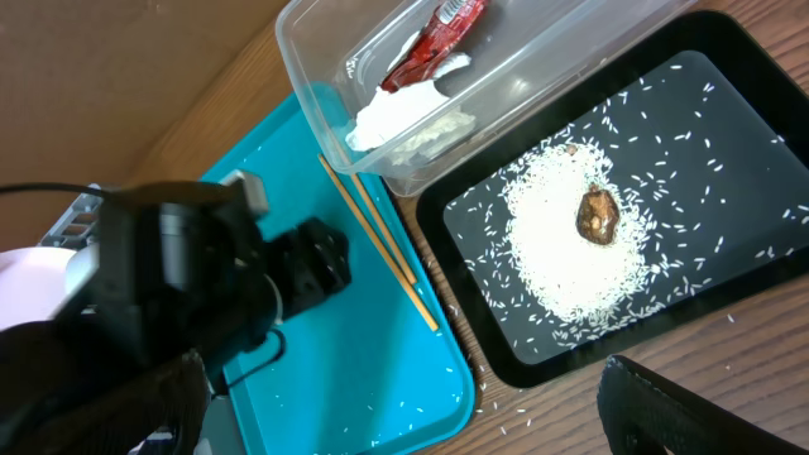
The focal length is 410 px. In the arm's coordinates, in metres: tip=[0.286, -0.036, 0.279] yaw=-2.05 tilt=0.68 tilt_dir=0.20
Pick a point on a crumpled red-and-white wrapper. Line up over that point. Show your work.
Crumpled red-and-white wrapper: pixel (435, 37)
Spot straight below the gripper: (554, 295)
Error right in the picture: about -0.093 m
Error up in the picture: about 0.233 m
Picture right, in the arm's axes = (cos(yaw), sin(yaw)) = (cos(-2.05), sin(-2.05)) = (-0.461, -0.887)
Picture up, in the arm's axes = (-sin(yaw), cos(yaw)) = (0.887, -0.461)
Move = error right * picture right + error up * picture up = -0.093 * (-0.461, -0.887) + 0.233 * (0.887, -0.461) = (0.250, -0.025) m
Target = tip + move = (0.286, -0.036) + (0.250, -0.025) = (0.536, -0.061) m
Length of the move = sqrt(0.250^2 + (-0.025)^2) = 0.251 m
Lined up already (within 0.02 m)? 0.251 >= 0.02, so no
